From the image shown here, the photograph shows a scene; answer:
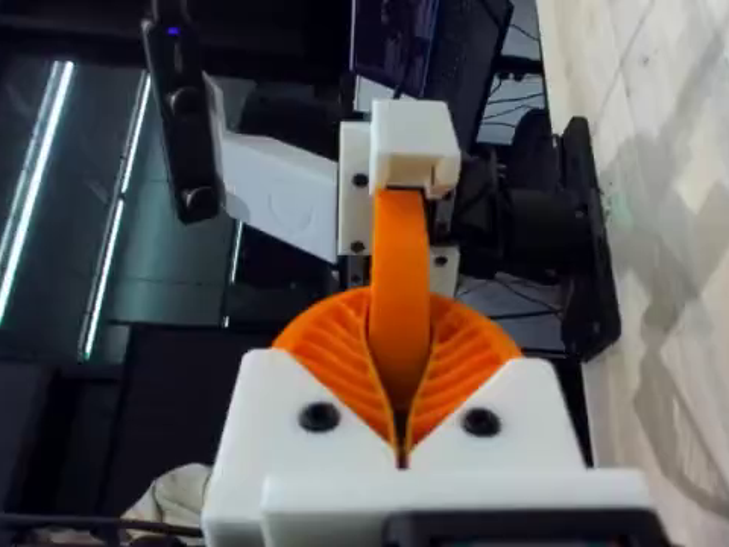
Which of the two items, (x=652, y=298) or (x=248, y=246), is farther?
(x=248, y=246)

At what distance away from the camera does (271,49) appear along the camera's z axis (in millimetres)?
2850

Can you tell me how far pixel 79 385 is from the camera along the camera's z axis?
2183mm

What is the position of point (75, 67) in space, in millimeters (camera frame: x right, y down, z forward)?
(-1525, -1090, 2984)

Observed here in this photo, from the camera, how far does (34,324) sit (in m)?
2.61

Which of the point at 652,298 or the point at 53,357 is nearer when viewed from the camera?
the point at 652,298

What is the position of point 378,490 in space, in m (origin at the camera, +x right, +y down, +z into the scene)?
(0.003, 0.042, 0.110)

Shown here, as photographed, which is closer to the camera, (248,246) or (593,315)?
(593,315)

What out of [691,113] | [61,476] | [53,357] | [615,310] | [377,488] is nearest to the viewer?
[377,488]

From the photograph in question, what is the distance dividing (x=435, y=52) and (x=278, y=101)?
885 millimetres

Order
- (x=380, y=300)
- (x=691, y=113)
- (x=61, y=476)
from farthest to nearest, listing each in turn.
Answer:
(x=61, y=476) → (x=691, y=113) → (x=380, y=300)

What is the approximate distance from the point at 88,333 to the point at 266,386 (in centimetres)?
276.9

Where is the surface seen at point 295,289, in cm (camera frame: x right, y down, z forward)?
(-34.3, 7.9, 279.5)

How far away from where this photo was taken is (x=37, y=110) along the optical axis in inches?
113.71

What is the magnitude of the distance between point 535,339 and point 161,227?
6.212 ft

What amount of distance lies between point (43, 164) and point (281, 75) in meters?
1.27

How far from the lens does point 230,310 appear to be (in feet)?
9.00

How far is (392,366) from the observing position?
0.17m

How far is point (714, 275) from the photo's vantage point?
28.1 centimetres

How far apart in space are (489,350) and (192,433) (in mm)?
1648

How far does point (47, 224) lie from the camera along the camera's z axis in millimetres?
2747

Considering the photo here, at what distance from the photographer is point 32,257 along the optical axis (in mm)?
2691

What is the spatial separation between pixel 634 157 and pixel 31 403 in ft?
7.12
